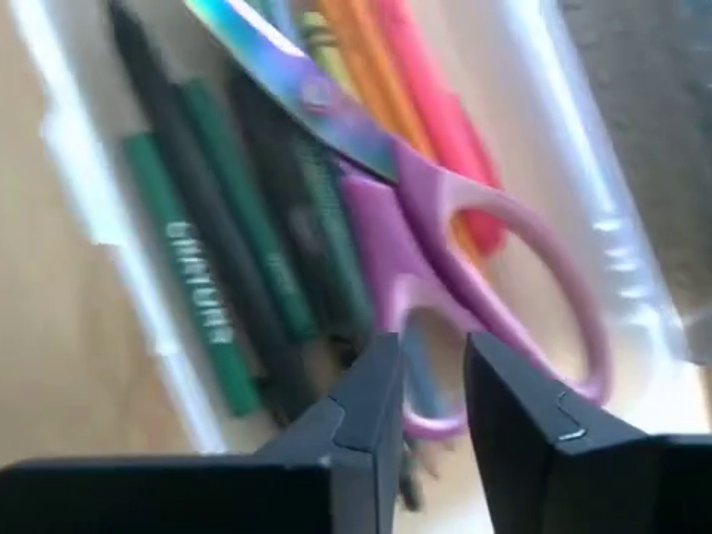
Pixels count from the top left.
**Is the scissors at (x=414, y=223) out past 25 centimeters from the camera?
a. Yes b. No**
b

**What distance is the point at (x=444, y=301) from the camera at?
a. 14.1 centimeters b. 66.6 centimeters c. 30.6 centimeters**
a

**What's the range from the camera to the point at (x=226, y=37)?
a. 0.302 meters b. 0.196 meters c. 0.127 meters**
c

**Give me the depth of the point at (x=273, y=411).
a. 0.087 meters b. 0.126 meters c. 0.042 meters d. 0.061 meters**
b

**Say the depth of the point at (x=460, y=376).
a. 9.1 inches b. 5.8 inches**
b

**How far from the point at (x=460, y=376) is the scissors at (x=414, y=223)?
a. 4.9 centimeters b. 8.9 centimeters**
a

